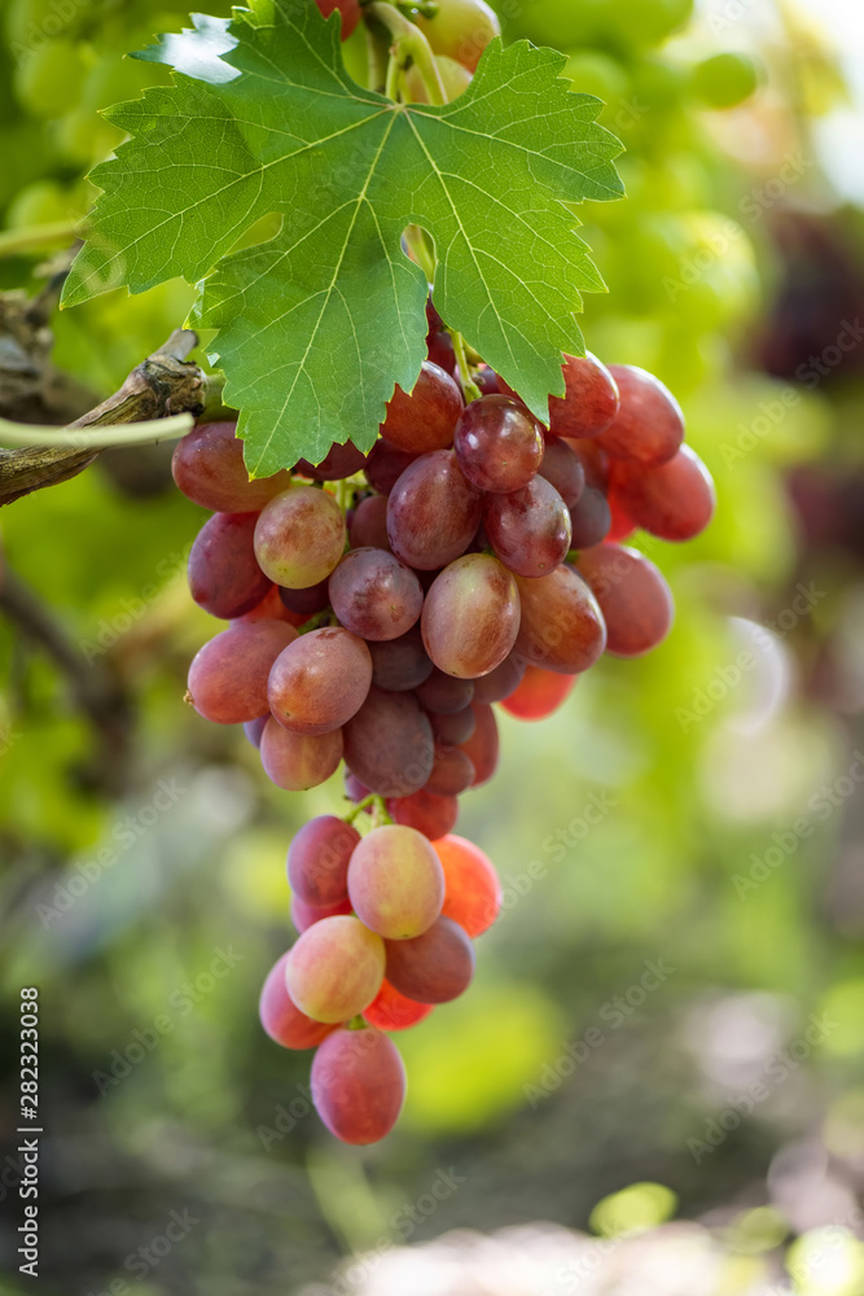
### From the camera, how far is the bunch of grapes near column 420, row 661?
[A] 4.4 centimetres [B] 28.2 centimetres [C] 8.1 centimetres [D] 15.2 centimetres
[B]

### Please give distance of the single grape near column 358, row 1085 from the bunch of grapes near column 420, row 661.
[A] 27.9 centimetres [B] 13.4 centimetres [C] 9.3 centimetres [D] 19.3 centimetres
[C]

### In this picture, how far from the camera is the single grape near column 358, row 1085?
[A] 29.1 centimetres [B] 50.7 centimetres
[A]

